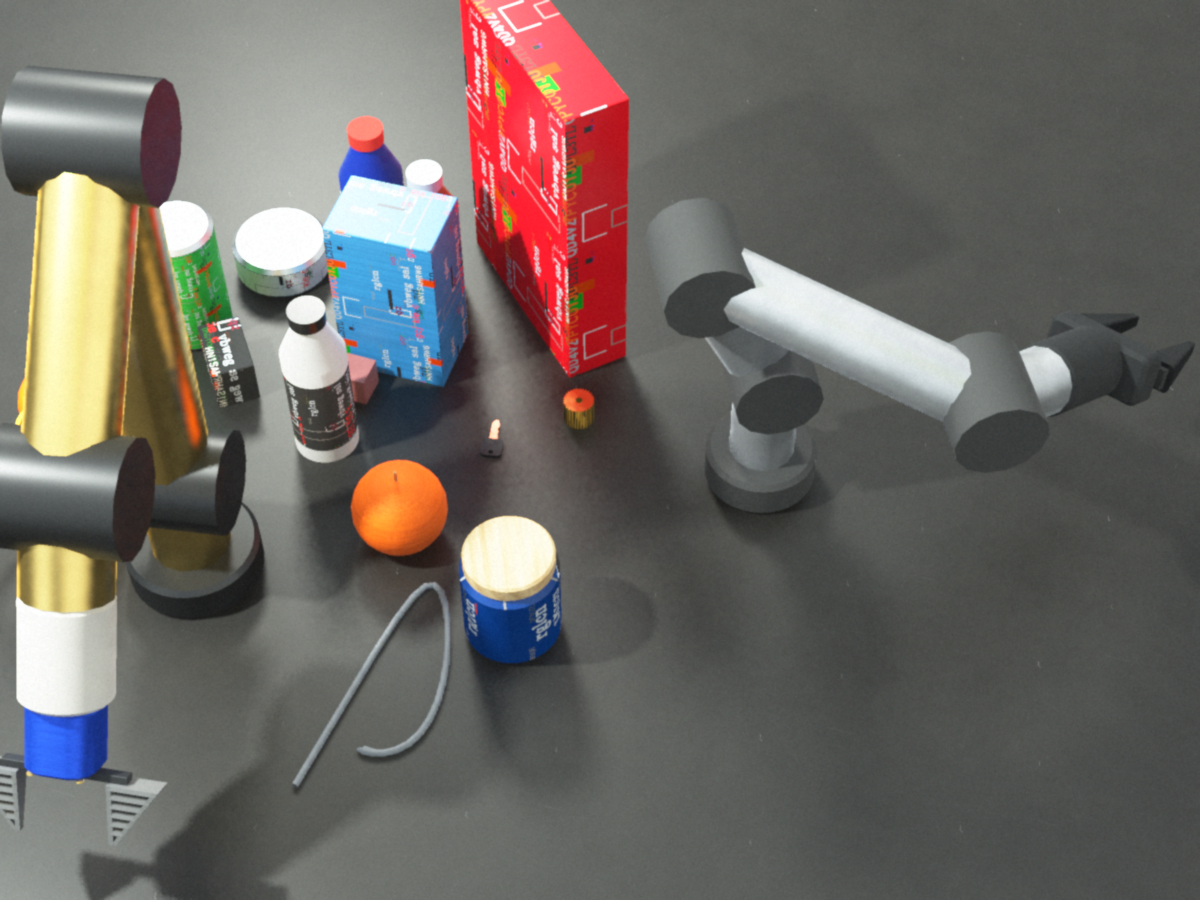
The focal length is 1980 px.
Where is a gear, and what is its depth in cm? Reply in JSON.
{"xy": [578, 408], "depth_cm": 165.5}
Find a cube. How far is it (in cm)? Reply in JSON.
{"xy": [362, 377], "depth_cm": 167.1}
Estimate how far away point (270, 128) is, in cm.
191.0
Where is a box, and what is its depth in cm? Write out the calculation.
Position in the image: (398, 278)
Endpoints: (331, 286), (463, 276)
Apparent span = √((463 − 331)² + (286 − 276)²) = 132 px
Actual span ≈ 11.0 cm
Distance = focal length × actual span ÷ apparent span = 1980 × 11.0 ÷ 132 = 165.0 cm
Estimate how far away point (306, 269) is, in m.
1.749
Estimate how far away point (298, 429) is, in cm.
162.6
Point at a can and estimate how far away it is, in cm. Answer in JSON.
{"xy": [280, 252], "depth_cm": 175.4}
